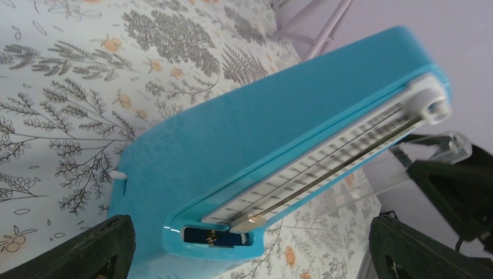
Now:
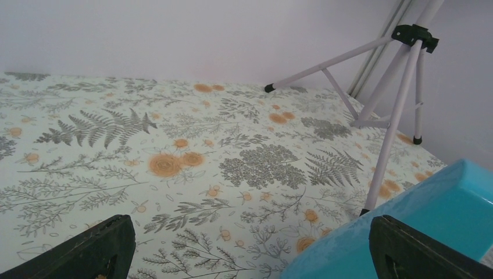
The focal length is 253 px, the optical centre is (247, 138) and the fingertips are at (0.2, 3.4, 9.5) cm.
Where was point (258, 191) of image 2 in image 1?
[170, 65]
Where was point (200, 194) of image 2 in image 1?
[92, 41]
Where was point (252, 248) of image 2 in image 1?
[155, 122]
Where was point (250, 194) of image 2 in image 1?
[159, 64]
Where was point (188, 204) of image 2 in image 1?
[71, 48]
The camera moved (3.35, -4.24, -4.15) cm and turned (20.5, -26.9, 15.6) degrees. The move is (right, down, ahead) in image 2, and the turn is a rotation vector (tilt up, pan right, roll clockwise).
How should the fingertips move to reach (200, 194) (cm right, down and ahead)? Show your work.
In image 1: (92, 41)
Lens distortion: small
Without the rotation = (92, 41) rotated by (-20.5, 26.9, -15.6) degrees = (225, 165)
Shift in y = 165 - 194 = -29 px
Pixels from centre = 165 - 138 = 27 px
Depth = (focal length * move down - pixels from centre * move ahead) / shift = (253 * (-4.24) - 27 * (-4.15)) / (-29) = (-1072.72 - (-112.05)) / (-29) = -960.67 / (-29) = 33.1 cm
Right of the camera = (x - centre x) * depth / focal length = (200 - 247) * 33.1 / 253 = -6.1 cm
Down from the camera = (y - centre y) * depth / focal length = (194 - 138) * 33.1 / 253 = 7.3 cm
Offset = (right, down, depth) - fingertips = (-6.1, 7.3, 33.1) - (0.2, 3.4, 9.5) = (-6.3, 3.9, 23.6) cm
Would the fingertips close on that exact spot? no
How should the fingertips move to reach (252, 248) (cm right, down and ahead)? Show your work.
In image 1: (155, 122)
Lens distortion: small
Without the rotation = (155, 122) rotated by (-20.5, 26.9, -15.6) degrees = (288, 223)
Shift in x = 288 - 252 = 36 px
Pixels from centre = 288 - 247 = 41 px
Depth = (focal length * move right - pixels from centre * move ahead) / shift = (253 * 3.35 - 41 * (-4.15)) / 36 = (847.55 - (-170.15)) / 36 = 1017.7 / 36 = 28.3 cm
Right of the camera = (x - centre x) * depth / focal length = (252 - 247) * 28.3 / 253 = 0.6 cm
Down from the camera = (y - centre y) * depth / focal length = (248 - 138) * 28.3 / 253 = 12.3 cm
Offset = (right, down, depth) - fingertips = (0.6, 12.3, 28.3) - (0.2, 3.4, 9.5) = (0.4, 8.9, 18.8) cm
Would the fingertips close on that exact spot? no
